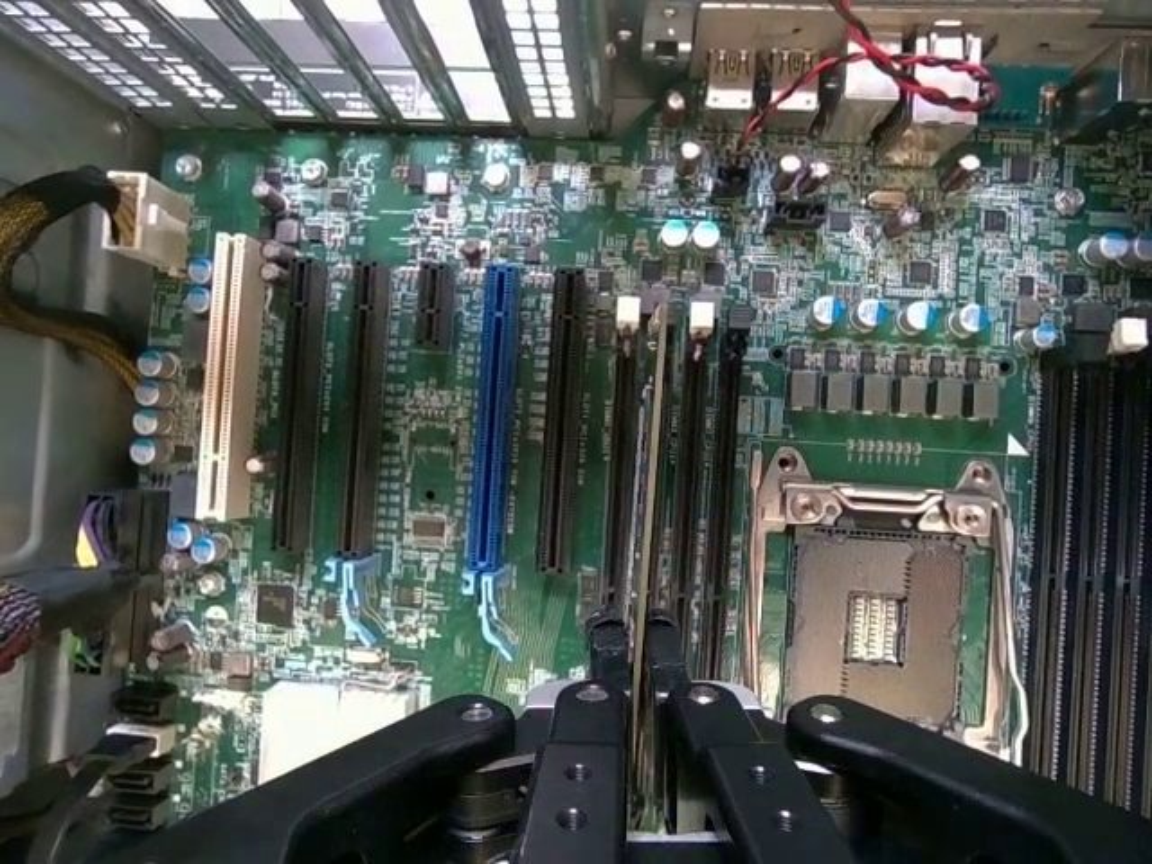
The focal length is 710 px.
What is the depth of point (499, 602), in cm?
21.6
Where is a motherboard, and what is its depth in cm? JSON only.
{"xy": [432, 468], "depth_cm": 21.9}
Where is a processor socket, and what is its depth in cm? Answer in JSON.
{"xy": [882, 612], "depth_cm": 20.6}
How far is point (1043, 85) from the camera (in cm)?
20.1
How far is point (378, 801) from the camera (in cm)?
8.5
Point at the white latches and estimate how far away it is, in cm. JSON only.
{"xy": [627, 310], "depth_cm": 19.7}
